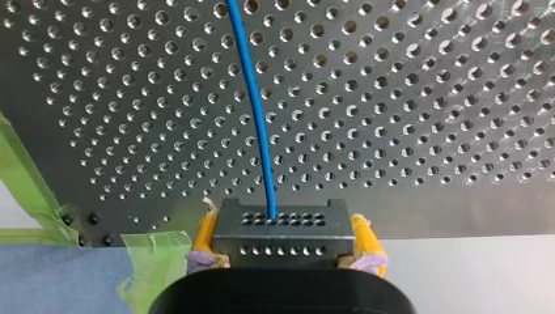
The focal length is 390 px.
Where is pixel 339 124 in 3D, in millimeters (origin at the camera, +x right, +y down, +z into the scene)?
(46, -33, 298)

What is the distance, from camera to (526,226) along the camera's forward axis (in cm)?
33.9

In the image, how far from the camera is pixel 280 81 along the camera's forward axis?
0.922 ft

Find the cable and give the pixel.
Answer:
(255,111)

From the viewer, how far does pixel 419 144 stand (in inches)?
11.78

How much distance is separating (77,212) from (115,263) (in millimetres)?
133

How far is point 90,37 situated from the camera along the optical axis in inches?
10.75

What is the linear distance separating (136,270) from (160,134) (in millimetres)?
178

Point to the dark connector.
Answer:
(282, 229)

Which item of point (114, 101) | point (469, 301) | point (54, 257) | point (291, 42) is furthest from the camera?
point (54, 257)

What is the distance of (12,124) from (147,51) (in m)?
0.14

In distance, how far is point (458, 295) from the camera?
1.324ft

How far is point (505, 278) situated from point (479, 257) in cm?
4.2

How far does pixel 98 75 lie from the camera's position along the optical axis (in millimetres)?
290

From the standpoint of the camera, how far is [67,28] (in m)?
0.27

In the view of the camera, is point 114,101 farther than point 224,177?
No

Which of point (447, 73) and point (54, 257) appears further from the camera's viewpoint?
point (54, 257)

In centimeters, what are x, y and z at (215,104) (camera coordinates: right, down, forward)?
(-4.8, -4.8, 29.5)

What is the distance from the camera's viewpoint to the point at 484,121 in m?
0.28
